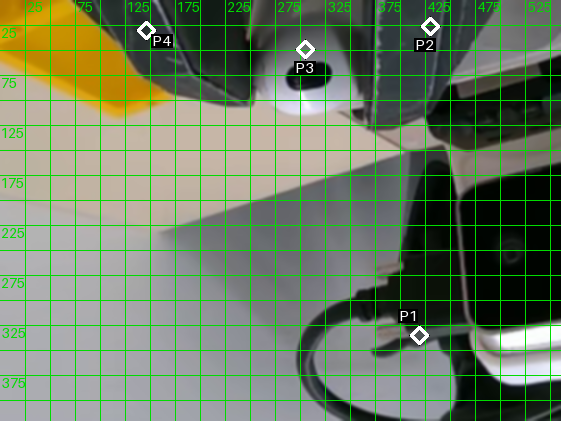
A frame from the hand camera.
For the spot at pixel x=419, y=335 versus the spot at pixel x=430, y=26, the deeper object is the spot at pixel x=419, y=335.
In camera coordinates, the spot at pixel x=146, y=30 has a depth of seven centimetres.
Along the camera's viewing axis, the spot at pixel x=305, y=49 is nine centimetres out.
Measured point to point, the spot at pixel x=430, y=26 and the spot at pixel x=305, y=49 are three centimetres apart.
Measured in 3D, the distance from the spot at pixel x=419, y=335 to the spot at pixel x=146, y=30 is twelve centimetres.
